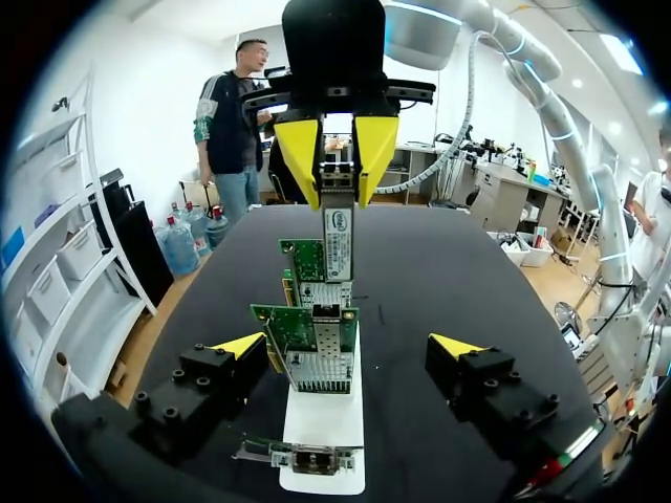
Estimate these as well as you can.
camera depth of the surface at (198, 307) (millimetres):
301
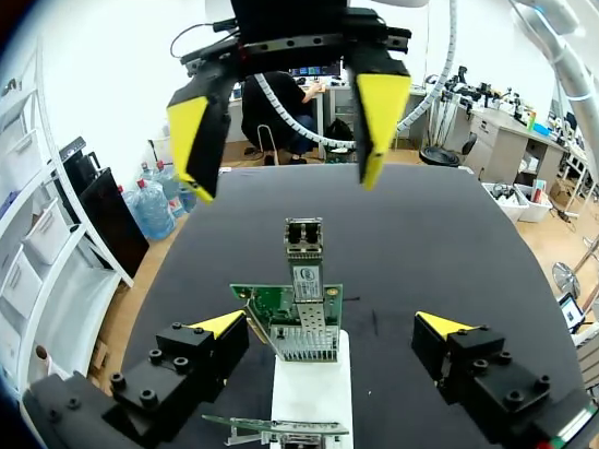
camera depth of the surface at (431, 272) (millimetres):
284
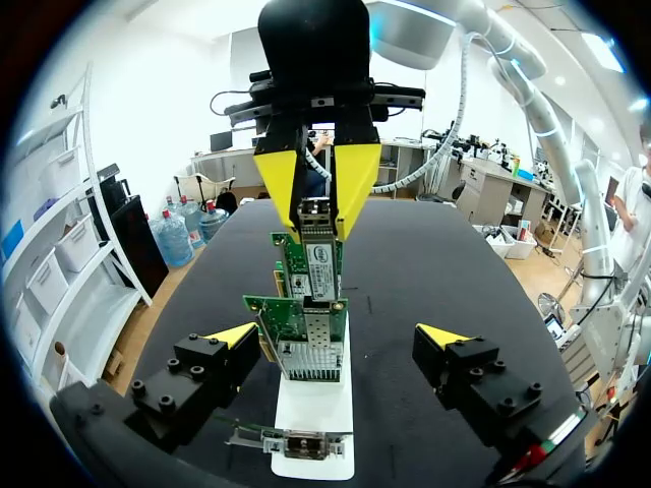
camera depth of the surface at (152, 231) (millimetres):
1261
